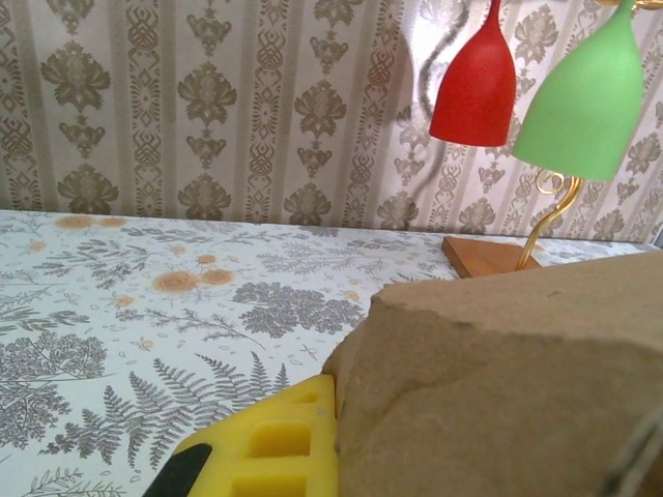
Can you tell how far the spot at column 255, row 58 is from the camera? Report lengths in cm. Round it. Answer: 48 centimetres
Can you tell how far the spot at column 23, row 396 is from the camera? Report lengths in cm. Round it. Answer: 26 centimetres
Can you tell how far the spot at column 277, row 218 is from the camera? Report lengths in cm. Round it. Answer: 58 centimetres
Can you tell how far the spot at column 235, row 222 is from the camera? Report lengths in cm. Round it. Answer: 57 centimetres
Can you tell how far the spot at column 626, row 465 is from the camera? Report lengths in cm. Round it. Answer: 4 centimetres
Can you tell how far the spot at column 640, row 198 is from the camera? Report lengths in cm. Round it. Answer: 72 centimetres
